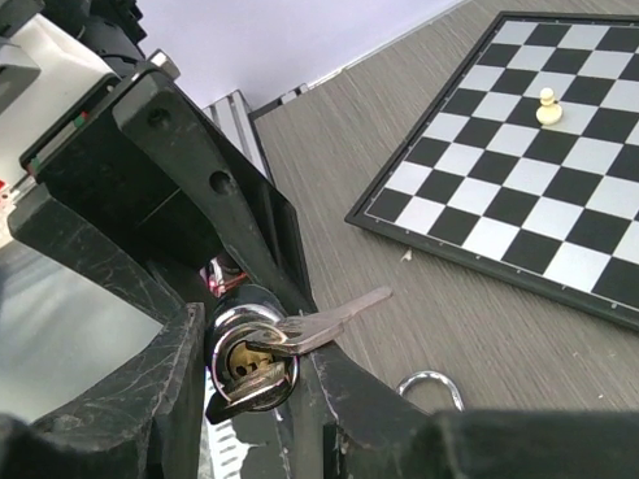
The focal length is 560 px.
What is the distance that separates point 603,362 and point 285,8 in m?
0.578

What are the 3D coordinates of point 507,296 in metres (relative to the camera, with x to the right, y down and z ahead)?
(0.152, 0.047, 0.477)

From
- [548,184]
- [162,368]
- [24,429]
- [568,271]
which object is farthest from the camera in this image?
[548,184]

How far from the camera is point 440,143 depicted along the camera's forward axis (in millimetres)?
577

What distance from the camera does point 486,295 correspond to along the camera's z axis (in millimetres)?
486

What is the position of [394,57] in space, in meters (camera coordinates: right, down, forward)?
(0.091, -0.228, 0.723)

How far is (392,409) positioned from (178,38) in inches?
29.63

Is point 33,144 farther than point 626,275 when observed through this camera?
No

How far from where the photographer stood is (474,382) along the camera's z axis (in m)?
0.445

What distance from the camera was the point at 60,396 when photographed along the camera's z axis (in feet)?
1.961

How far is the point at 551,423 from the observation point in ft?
0.119

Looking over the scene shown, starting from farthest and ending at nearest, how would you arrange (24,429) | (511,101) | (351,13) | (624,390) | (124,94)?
(351,13) → (511,101) → (624,390) → (124,94) → (24,429)

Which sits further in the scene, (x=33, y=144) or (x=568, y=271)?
(x=568, y=271)

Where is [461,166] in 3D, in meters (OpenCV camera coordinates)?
(0.133, -0.068, 0.549)

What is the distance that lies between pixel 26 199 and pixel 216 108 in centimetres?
65.3

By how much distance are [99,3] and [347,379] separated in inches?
10.68

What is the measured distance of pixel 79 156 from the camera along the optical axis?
193 mm

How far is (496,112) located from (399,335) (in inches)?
9.70

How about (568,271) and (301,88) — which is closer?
(568,271)

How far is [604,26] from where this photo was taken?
0.587 meters

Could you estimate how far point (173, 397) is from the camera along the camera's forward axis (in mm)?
84

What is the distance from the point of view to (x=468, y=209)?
51.8 cm

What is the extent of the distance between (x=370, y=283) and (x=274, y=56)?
0.417 metres
